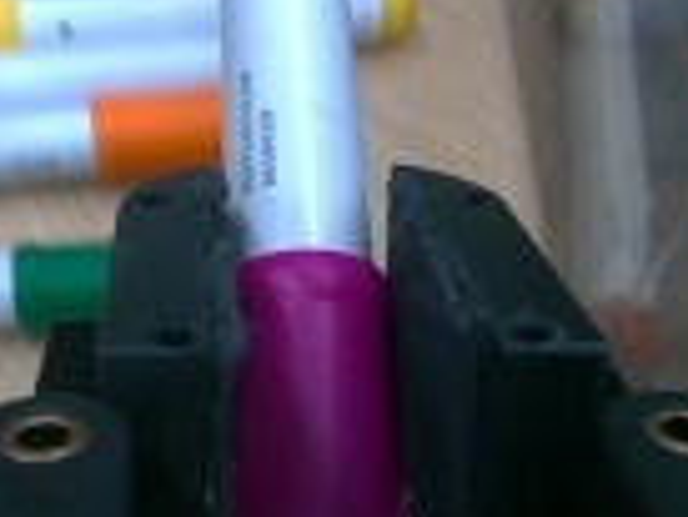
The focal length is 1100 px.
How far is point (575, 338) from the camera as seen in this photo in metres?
0.077

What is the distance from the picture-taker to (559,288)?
0.084 metres

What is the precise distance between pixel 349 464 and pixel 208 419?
19 millimetres

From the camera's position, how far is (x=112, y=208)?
0.222 metres

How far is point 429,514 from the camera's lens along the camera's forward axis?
0.088 metres

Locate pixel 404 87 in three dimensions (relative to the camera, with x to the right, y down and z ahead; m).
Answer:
(0.013, -0.039, 0.251)

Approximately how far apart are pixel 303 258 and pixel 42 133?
12.5 centimetres

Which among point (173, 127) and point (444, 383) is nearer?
point (444, 383)

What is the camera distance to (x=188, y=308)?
3.11 inches

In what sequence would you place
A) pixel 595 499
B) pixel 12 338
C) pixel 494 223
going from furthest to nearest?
pixel 12 338 > pixel 494 223 > pixel 595 499

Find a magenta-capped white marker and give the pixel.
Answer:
(293, 32)

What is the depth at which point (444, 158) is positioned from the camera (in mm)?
242

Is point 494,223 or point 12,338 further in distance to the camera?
point 12,338

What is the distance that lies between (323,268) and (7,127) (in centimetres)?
12.9

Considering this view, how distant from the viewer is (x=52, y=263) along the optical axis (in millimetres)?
196

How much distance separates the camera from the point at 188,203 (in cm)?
9.8

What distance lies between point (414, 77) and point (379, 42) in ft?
0.038

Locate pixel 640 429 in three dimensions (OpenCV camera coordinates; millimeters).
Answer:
(18, 11, 73)
